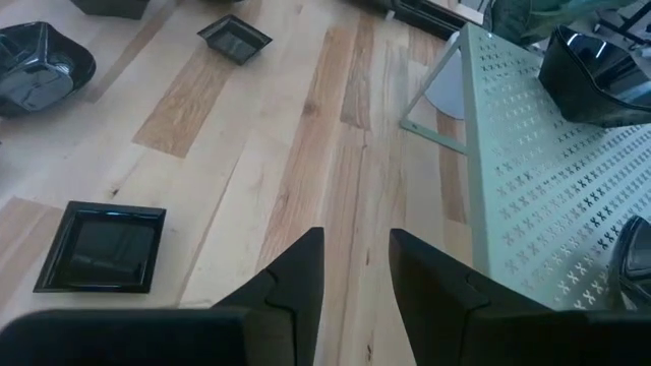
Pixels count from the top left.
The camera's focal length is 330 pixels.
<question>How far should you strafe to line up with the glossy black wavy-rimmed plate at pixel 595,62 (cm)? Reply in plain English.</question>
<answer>Roughly 23.0 centimetres right for the glossy black wavy-rimmed plate at pixel 595,62.</answer>
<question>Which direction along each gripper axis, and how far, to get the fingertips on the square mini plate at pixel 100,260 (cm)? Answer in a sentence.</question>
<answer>Shift 16.2 centimetres left, 6.9 centimetres down and 9.2 centimetres forward.</answer>
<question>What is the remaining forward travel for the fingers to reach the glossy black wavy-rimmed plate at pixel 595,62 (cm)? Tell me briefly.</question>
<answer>Around 21.8 centimetres to go.</answer>
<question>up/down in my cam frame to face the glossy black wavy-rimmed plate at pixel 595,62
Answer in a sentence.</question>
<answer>It has to go up to point at the glossy black wavy-rimmed plate at pixel 595,62.</answer>
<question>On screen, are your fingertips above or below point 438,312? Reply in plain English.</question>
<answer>The fingertips appear above point 438,312 in the picture.</answer>
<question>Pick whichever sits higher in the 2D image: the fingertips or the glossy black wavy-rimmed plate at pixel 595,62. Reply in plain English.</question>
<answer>In the 2D image, the glossy black wavy-rimmed plate at pixel 595,62 appears higher than the fingertips.</answer>
